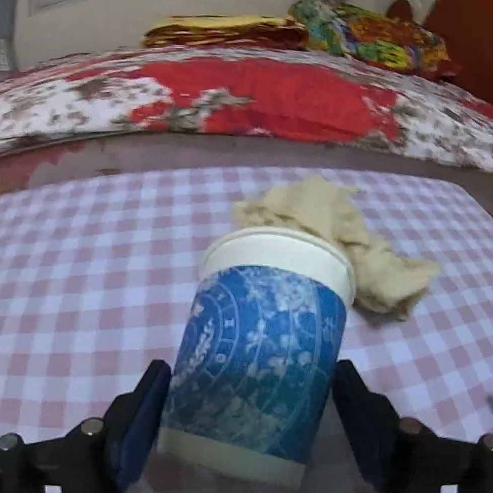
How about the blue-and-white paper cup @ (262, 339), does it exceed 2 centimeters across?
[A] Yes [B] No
A
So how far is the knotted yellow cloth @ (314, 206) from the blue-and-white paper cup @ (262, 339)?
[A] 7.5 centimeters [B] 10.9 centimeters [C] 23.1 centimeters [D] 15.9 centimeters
B
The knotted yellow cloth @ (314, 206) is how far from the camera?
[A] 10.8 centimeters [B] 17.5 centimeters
B
